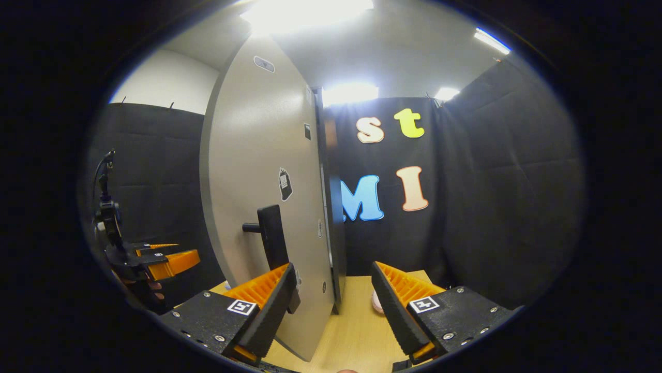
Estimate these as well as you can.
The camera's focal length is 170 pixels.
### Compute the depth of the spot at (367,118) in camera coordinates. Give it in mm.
Approximately 1020 mm.

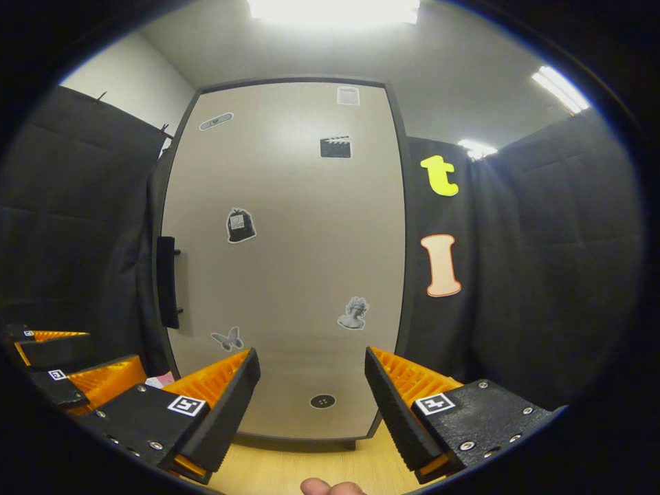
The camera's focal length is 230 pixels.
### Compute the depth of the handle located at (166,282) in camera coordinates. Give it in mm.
Approximately 243 mm.

